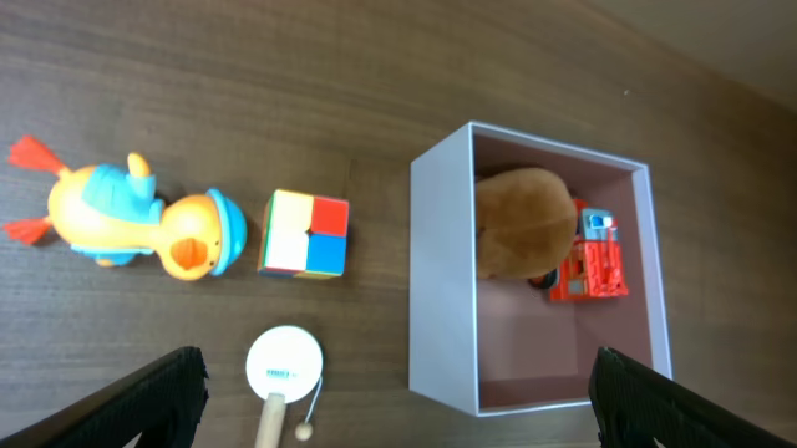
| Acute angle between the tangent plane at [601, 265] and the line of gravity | 77° |
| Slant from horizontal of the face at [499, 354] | 1° |
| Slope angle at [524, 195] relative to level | 35° |
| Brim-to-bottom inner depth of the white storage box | 91 millimetres |
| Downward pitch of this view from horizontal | 63° |
